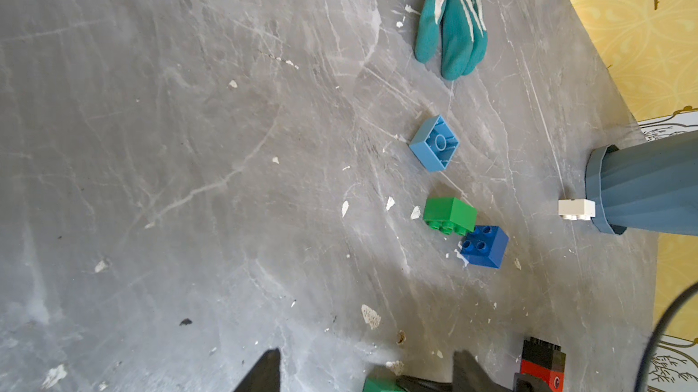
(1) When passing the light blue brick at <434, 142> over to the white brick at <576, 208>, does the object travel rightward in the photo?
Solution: Yes
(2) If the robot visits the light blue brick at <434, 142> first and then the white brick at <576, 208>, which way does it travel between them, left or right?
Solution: Right
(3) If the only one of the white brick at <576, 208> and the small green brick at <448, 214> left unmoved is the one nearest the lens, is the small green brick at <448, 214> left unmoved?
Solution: Yes
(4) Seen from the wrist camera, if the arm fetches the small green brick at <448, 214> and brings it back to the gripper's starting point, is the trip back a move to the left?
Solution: Yes
